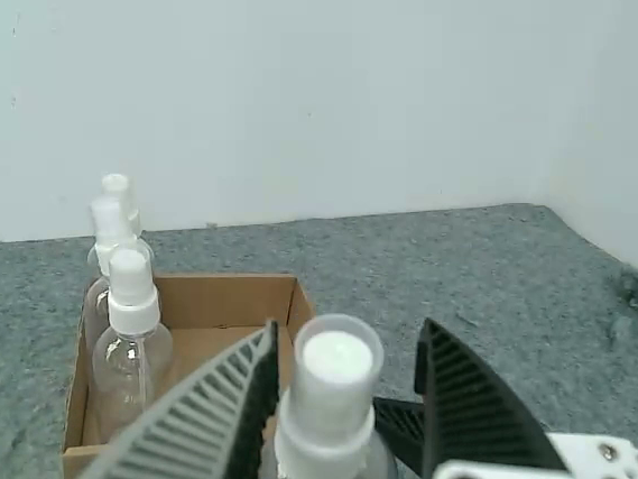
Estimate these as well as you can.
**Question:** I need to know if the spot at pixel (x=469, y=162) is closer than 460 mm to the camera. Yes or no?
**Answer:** no

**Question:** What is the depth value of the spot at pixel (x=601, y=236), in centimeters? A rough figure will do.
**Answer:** 66 cm

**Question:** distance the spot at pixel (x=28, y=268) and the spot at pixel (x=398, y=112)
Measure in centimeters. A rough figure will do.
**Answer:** 39 cm

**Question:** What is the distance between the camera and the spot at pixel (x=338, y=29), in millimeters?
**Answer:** 491 mm

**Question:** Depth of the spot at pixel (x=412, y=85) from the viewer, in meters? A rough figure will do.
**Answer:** 0.56 m

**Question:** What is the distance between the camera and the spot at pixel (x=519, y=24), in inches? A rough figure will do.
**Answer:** 22 in

